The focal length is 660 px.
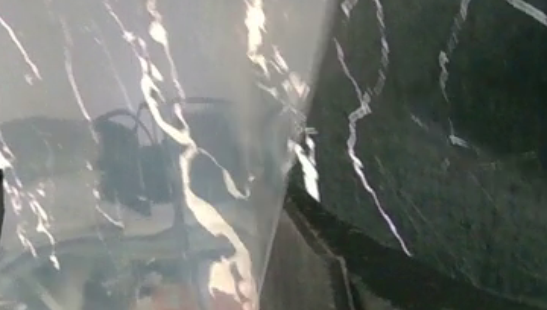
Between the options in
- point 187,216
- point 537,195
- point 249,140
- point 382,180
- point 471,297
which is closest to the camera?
point 471,297

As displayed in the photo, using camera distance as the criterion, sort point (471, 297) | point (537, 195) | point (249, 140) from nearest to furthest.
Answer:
point (471, 297)
point (537, 195)
point (249, 140)

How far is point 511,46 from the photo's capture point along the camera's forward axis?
0.521 feet

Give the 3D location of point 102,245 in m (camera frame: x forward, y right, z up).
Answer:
(0.294, -0.078, -0.041)

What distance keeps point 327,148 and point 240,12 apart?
0.047m

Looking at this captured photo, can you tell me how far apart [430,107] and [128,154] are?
0.410 feet

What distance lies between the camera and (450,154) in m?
0.179

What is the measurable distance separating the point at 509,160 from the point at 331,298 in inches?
3.86

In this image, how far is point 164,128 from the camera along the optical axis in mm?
237

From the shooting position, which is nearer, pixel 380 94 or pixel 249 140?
pixel 380 94

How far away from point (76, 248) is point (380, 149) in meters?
0.178

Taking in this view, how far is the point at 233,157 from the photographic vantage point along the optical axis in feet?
0.733

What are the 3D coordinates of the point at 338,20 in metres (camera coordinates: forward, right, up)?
(0.179, 0.016, 0.036)

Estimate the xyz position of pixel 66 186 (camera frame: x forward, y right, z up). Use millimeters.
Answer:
(292, -95, -14)

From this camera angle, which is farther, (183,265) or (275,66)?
(183,265)

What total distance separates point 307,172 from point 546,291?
2.73 inches

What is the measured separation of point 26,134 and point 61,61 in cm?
5.7

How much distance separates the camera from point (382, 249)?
0.331 feet

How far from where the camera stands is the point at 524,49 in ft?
0.517

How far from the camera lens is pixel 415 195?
19.1cm

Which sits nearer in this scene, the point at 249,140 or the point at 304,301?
the point at 304,301

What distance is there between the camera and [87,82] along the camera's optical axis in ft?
0.823

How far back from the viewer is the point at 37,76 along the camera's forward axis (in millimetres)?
269
